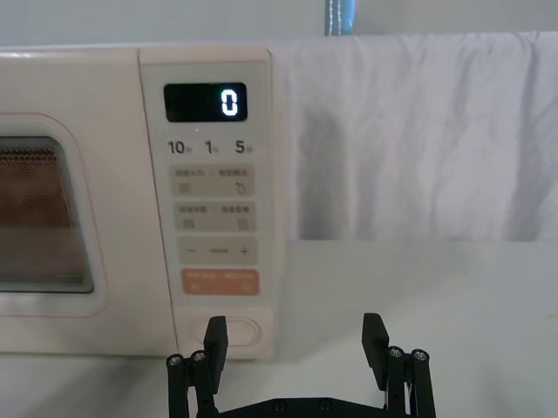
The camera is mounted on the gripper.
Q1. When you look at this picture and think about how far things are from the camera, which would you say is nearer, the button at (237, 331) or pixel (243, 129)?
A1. Pixel (243, 129)

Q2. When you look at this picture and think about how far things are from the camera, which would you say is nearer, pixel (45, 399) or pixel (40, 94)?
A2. Pixel (40, 94)

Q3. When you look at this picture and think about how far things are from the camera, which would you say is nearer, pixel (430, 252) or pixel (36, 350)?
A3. Pixel (36, 350)

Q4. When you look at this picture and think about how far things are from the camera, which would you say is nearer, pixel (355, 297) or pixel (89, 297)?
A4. Pixel (89, 297)

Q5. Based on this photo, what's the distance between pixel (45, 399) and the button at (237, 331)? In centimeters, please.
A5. 15.6cm

